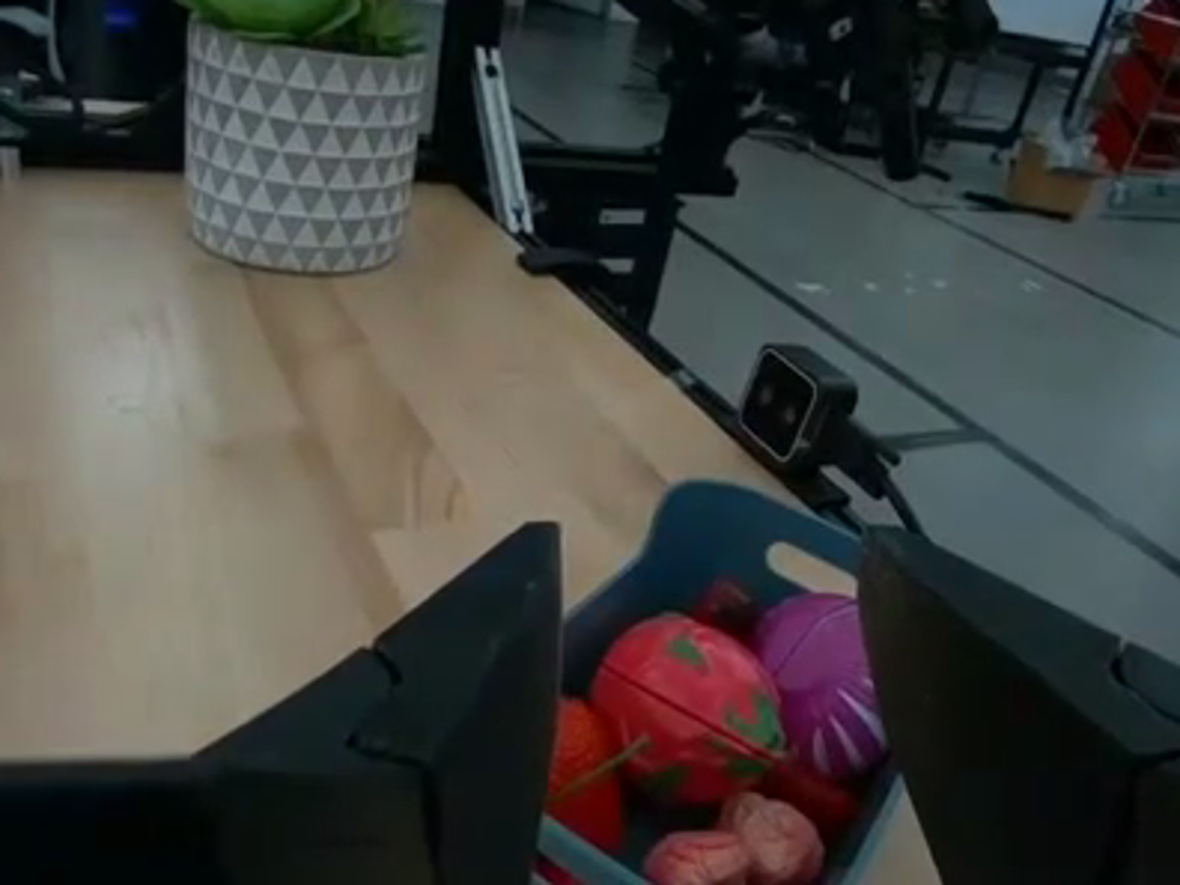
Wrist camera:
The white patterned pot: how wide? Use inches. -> 4.9
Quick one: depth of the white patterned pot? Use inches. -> 20.1
